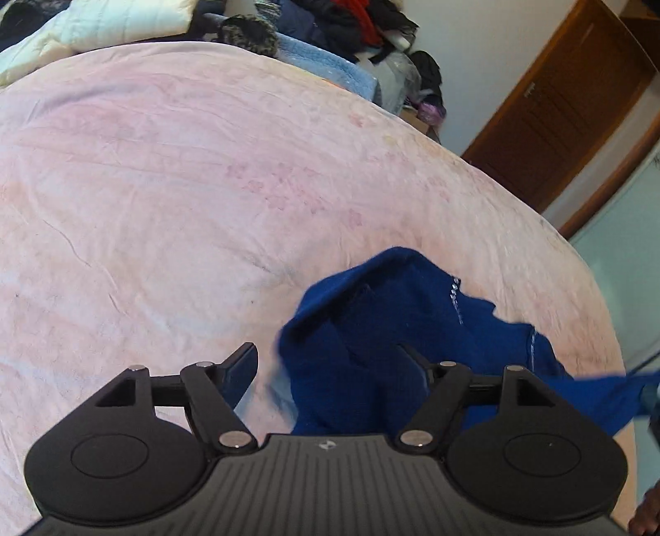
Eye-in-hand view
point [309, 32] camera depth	1.18m
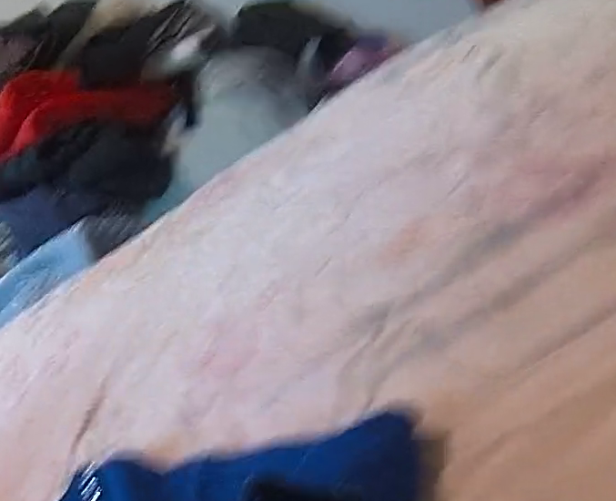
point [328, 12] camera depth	2.20m
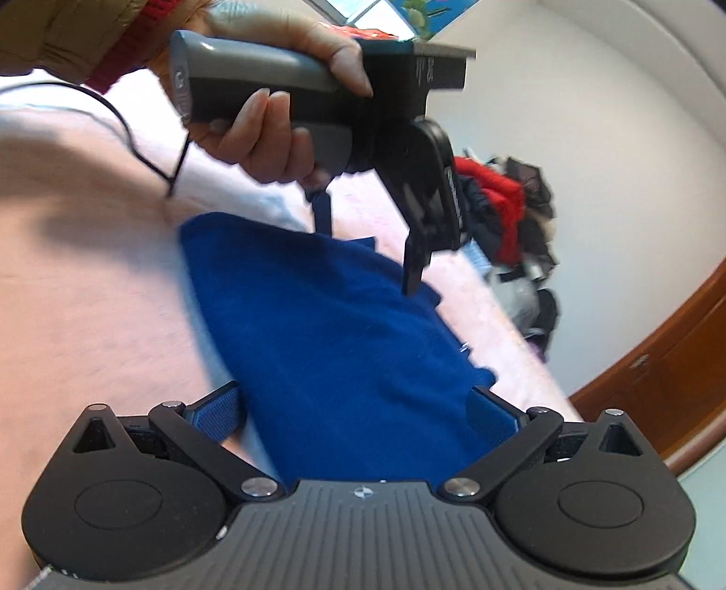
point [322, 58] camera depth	0.16m
